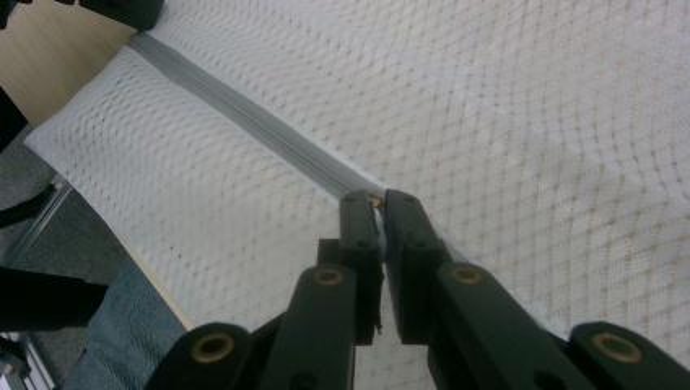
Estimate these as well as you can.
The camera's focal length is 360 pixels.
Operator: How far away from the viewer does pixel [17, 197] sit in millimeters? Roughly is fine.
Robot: Somewhere near 1087 millimeters.
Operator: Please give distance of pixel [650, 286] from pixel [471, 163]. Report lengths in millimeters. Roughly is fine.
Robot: The distance is about 76 millimeters.
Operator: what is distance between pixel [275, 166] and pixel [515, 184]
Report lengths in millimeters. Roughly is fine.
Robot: ~110 millimeters
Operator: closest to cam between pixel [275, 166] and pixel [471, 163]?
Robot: It looks like pixel [471, 163] is nearer.
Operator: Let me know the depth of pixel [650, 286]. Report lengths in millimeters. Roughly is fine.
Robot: 124 millimeters from the camera.
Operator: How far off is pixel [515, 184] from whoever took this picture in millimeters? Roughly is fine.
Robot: Pixel [515, 184] sits about 145 millimeters away.
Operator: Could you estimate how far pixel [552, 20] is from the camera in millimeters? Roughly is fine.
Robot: Close to 153 millimeters.
